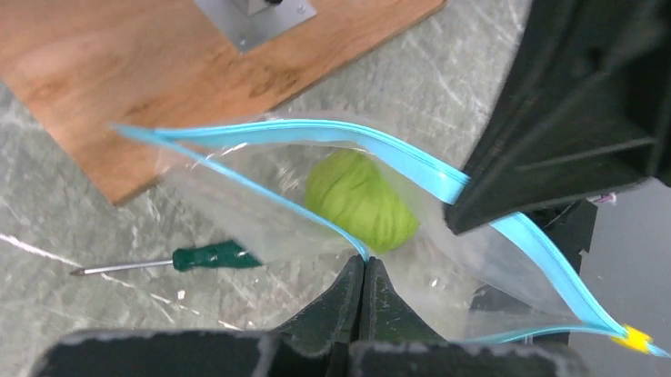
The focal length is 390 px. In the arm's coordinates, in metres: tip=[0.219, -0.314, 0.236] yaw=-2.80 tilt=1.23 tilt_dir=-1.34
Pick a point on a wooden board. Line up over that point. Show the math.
Wooden board: pixel (111, 61)
Going straight down, the gripper lands at: (302, 315)
Offset right in the image ~ -0.185 m
Offset up in the image ~ 0.208 m
Image right, in the arm's axes = (cos(yaw), sin(yaw)) = (cos(-2.80), sin(-2.80)) = (-0.942, -0.335)
Image up, in the arm's axes = (-sin(yaw), cos(yaw)) = (0.335, -0.942)
Move = offset right * image right + offset up * image up = -0.185 * (-0.942, -0.335) + 0.208 * (0.335, -0.942) = (0.244, -0.134) m
New position = tip + move = (0.219, -0.314) + (0.244, -0.134) = (0.463, -0.448) m
Length of the move = sqrt(0.244**2 + (-0.134)**2) = 0.278 m
Lined up before moving (within 0.02 m)? 0.278 >= 0.02, so no
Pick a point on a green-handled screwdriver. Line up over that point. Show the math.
Green-handled screwdriver: pixel (223, 254)
Going straight down, the gripper lands at: (302, 315)
Offset right in the image ~ -0.071 m
Offset up in the image ~ 0.044 m
Image right, in the arm's axes = (cos(yaw), sin(yaw)) = (cos(-2.80), sin(-2.80)) = (-0.942, -0.335)
Image up, in the arm's axes = (-sin(yaw), cos(yaw)) = (0.335, -0.942)
Move = offset right * image right + offset up * image up = -0.071 * (-0.942, -0.335) + 0.044 * (0.335, -0.942) = (0.082, -0.018) m
New position = tip + move = (0.219, -0.314) + (0.082, -0.018) = (0.301, -0.332) m
Length of the move = sqrt(0.082**2 + (-0.018)**2) = 0.084 m
Lined up before moving (within 0.02 m)? 0.084 >= 0.02, so no
